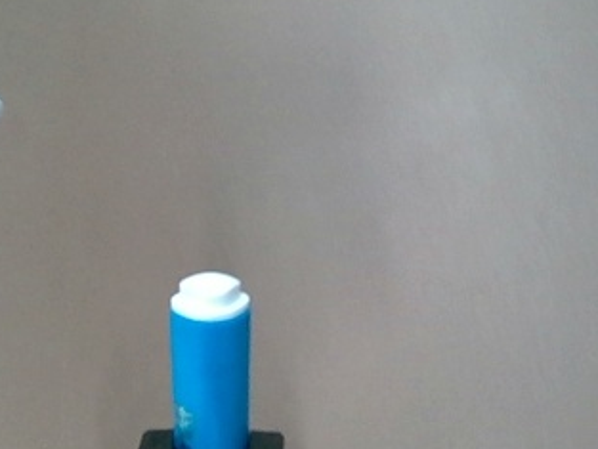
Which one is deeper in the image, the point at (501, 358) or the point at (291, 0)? point at (291, 0)
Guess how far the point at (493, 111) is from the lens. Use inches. 13.3
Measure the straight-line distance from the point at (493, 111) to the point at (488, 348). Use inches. 4.2
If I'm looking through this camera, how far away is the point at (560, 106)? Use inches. 13.1
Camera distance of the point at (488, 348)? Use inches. 12.1
